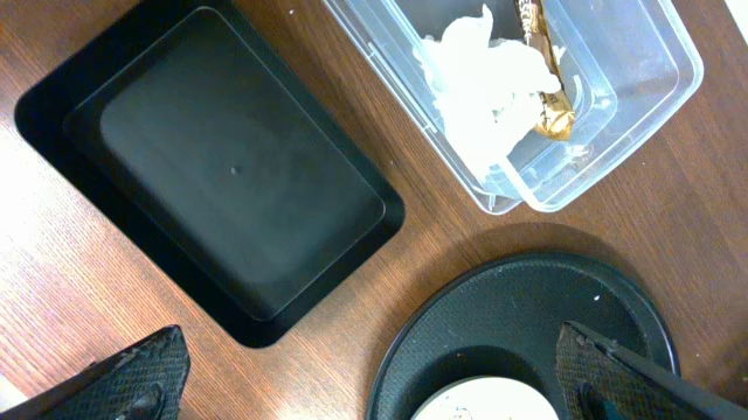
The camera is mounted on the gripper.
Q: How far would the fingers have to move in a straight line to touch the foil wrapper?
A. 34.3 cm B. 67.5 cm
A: A. 34.3 cm
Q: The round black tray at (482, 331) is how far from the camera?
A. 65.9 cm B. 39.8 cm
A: B. 39.8 cm
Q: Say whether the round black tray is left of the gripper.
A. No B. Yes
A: A. No
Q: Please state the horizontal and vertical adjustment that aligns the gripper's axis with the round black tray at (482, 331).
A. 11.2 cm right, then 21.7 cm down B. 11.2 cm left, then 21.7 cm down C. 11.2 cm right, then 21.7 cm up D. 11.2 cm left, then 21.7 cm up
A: A. 11.2 cm right, then 21.7 cm down
